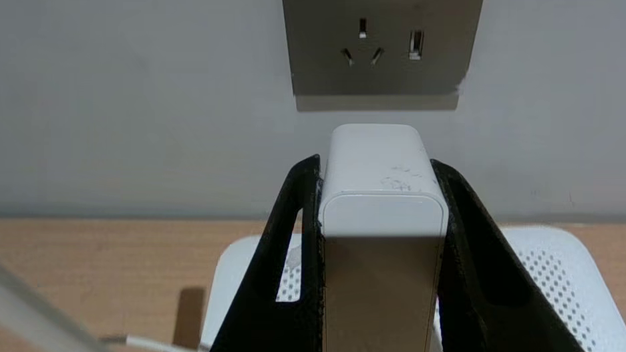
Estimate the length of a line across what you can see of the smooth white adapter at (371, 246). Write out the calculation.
Physical span ≈ 2.4 cm
Edges: (325, 240), (439, 255)
Apparent span = √((439 - 325)² + (255 - 240)²) = 115 px
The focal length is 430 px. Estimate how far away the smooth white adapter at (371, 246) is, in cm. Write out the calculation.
Depth = focal length × physical span / apparent span = 430 × 2.4 / 115 = 9.0 cm
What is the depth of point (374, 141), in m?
0.105
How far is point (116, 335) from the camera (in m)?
0.232
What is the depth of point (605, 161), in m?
0.235
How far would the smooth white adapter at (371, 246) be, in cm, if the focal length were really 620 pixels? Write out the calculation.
Depth = focal length × physical span / apparent span = 620 × 2.4 / 115 = 12.9 cm
